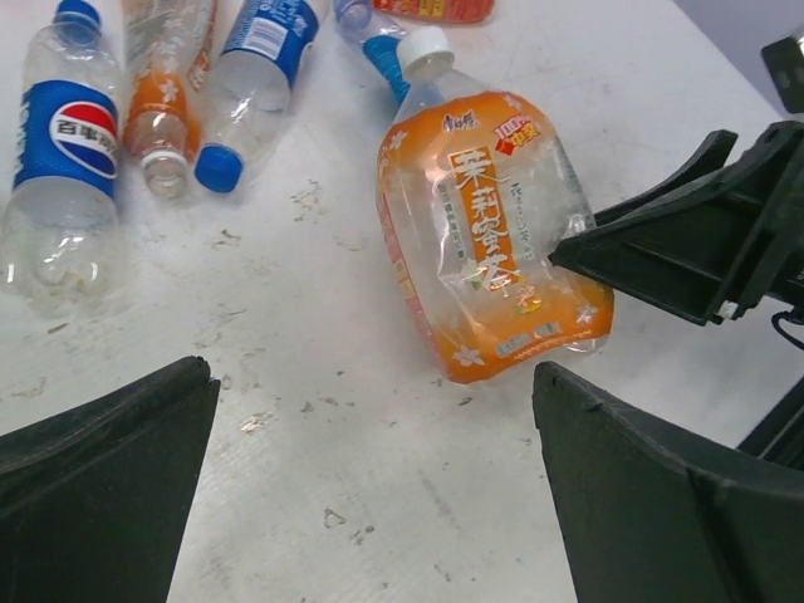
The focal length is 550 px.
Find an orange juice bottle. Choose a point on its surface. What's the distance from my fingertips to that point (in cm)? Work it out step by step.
Where the fingertips would meet: pixel (370, 370), depth ~ 14.9 cm
Orange juice bottle: pixel (483, 201), depth ~ 28.4 cm
Forward = object depth - fingertip depth = 28.4 - 14.9 = 13.5 cm
Right of the fingertips ~ 5.4 cm
Down from the fingertips ~ -7.2 cm
Distance = sqrt(forward**2 + right**2 + down**2) = sqrt(13.5**2 + 5.4**2 + (-7.2)**2) = 16.2 cm
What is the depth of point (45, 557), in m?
0.079
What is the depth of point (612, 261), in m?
0.278
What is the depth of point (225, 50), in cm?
39.2
